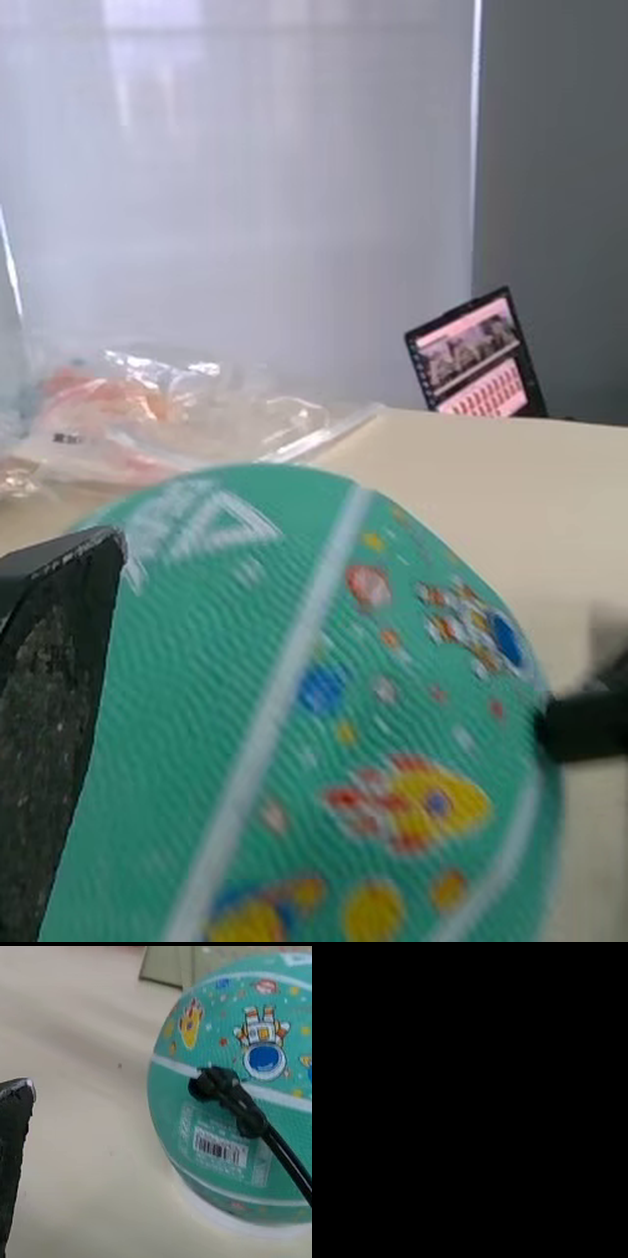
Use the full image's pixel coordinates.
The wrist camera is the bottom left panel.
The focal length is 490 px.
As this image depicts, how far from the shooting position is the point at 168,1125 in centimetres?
28.0

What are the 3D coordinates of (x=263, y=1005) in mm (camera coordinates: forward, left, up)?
(254, -57, 52)

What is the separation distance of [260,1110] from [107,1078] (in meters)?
0.213

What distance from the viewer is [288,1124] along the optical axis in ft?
0.802

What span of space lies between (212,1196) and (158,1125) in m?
0.054

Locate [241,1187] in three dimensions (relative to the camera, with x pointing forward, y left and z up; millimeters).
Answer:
(270, -47, -47)

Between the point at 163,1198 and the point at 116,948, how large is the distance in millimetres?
528

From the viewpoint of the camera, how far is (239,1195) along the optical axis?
27.5cm

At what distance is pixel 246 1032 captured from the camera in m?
0.251

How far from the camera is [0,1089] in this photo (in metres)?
0.087

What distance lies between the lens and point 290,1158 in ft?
0.742

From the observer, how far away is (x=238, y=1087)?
0.773 feet

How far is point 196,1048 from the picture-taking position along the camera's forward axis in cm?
26.5

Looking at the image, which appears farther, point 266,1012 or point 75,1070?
point 75,1070

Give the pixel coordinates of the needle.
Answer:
(218, 1087)

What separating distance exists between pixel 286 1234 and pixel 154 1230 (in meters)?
0.082
